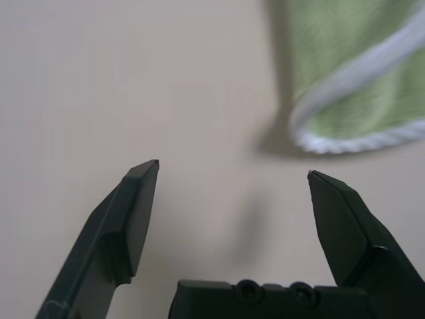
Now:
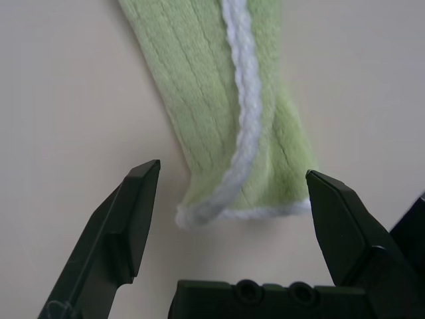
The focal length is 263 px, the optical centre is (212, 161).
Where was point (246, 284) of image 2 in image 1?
on the gripper
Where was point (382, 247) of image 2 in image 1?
on the gripper
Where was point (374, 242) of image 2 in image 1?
on the gripper
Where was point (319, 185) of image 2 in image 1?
on the gripper
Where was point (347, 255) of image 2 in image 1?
on the gripper
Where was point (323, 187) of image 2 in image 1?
on the gripper
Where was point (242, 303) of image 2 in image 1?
on the gripper
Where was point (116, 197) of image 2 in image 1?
on the gripper
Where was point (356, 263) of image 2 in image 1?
on the gripper
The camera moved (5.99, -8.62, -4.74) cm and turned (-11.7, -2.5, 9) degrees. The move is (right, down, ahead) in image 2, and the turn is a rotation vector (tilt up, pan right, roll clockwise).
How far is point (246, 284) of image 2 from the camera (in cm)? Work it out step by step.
Same point in image 1: it moves with the camera, so can't triangulate
Estimated depth ~ 6.3 cm
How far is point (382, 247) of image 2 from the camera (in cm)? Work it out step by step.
Same point in image 1: it moves with the camera, so can't triangulate
Estimated depth ~ 7.6 cm
